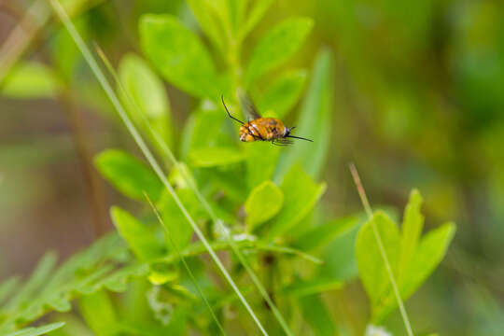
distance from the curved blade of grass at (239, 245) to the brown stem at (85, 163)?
around 12.7 centimetres
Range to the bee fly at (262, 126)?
around 16.6 centimetres
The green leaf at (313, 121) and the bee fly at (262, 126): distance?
around 3.6 centimetres
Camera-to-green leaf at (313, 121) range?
around 20.0 centimetres
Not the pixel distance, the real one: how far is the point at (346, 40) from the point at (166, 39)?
around 18.1 centimetres
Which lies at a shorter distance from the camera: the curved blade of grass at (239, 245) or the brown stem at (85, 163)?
the curved blade of grass
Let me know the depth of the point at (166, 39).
around 17.7 centimetres
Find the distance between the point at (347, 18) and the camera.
around 34.0 centimetres
